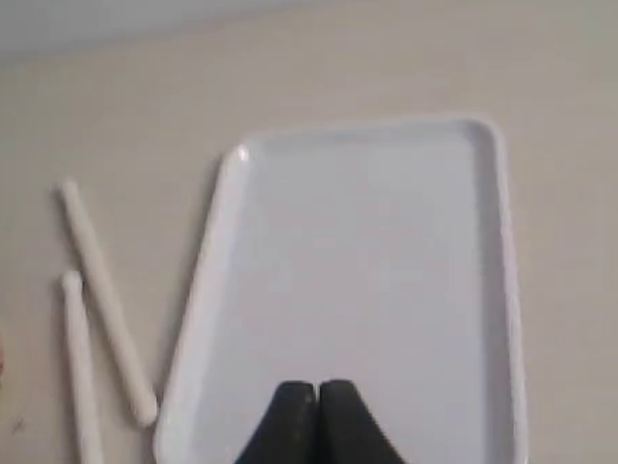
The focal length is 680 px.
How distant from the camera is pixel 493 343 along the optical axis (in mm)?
369

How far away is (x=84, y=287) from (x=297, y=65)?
0.839ft

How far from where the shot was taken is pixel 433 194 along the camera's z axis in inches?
17.52

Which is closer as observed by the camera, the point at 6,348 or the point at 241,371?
the point at 241,371

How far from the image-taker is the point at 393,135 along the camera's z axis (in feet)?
1.611

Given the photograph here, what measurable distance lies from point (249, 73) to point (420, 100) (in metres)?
0.165

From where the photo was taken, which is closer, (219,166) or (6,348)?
(6,348)

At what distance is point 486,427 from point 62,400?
26.1 centimetres

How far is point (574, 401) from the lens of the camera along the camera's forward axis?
0.340 m

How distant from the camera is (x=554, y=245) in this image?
39.9cm

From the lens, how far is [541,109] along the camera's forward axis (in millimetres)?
472

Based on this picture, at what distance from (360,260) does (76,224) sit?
237 millimetres

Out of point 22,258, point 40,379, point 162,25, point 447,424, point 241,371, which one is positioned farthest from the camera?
point 162,25

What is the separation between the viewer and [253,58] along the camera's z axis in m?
0.606

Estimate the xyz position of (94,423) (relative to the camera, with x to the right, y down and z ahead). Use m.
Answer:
(-0.130, 0.116, 0.410)

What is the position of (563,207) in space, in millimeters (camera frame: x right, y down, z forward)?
(155, -15, 413)

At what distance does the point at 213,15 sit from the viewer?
1.897ft

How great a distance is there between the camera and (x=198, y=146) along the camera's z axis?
0.552m

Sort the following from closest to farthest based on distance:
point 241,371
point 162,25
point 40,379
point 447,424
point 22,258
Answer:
point 447,424 → point 241,371 → point 40,379 → point 22,258 → point 162,25

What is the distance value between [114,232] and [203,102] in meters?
0.145

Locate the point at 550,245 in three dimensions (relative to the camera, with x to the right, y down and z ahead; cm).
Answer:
(14.2, 0.8, 40.0)

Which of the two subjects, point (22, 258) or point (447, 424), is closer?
point (447, 424)

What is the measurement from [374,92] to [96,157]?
0.790 ft
